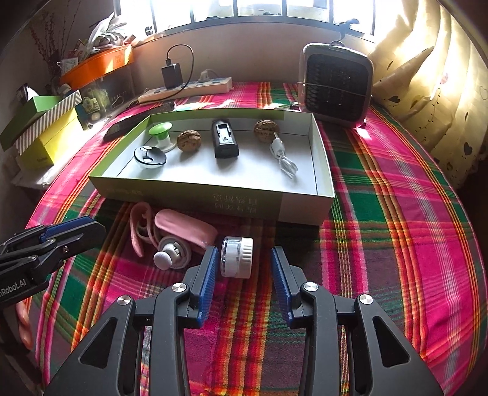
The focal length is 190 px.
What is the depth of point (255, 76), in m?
0.475
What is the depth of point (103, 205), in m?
0.178
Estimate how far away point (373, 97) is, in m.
0.375
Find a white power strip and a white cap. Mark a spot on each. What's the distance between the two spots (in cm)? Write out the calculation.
White power strip: pixel (217, 86), depth ≈ 37.7 cm
White cap: pixel (236, 256), depth ≈ 10.9 cm
Offset across the image ≈ 31.5 cm
Depth offset = 37.7 − 10.9 = 26.8 cm
Total distance = √(offset across the image² + depth offset²) = √(31.5² + 26.8²) = 41.4 cm
